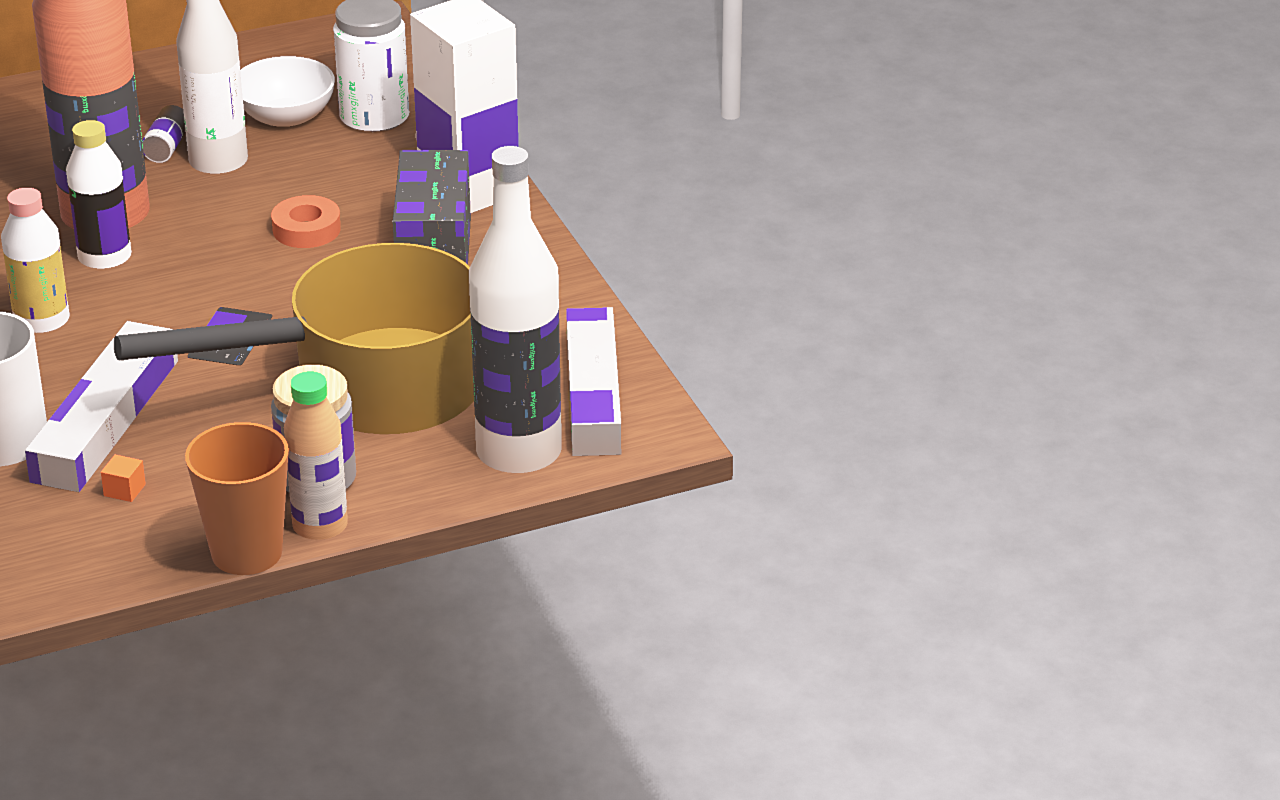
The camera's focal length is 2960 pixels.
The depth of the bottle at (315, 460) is 2.47 meters.
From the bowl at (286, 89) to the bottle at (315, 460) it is 0.76 meters.
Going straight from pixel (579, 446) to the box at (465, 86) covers 0.44 meters.
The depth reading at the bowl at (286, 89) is 3.11 meters.
